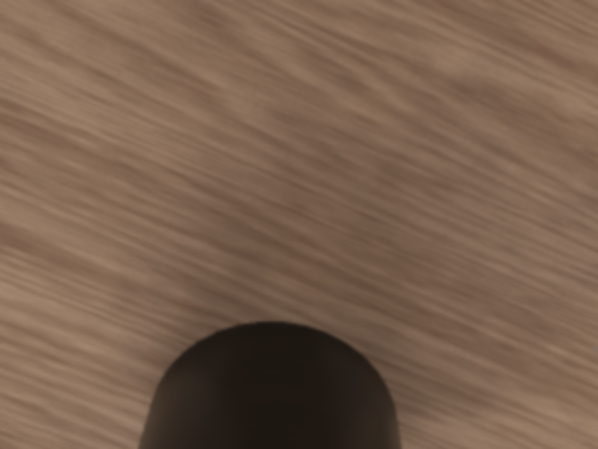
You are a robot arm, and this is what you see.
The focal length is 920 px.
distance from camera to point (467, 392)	26 cm.
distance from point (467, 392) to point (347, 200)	7 cm.
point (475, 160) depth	23 cm.
